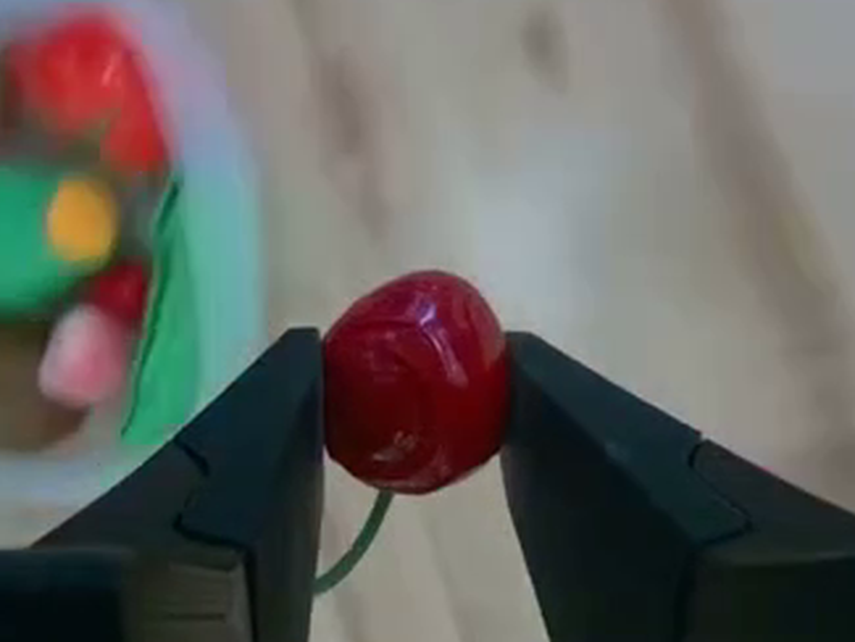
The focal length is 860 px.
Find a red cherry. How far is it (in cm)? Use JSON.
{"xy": [414, 345], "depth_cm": 9.5}
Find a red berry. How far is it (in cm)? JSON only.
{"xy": [117, 290], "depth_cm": 27.9}
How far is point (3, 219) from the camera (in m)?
0.28
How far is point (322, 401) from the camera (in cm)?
9.8
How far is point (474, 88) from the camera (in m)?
0.27
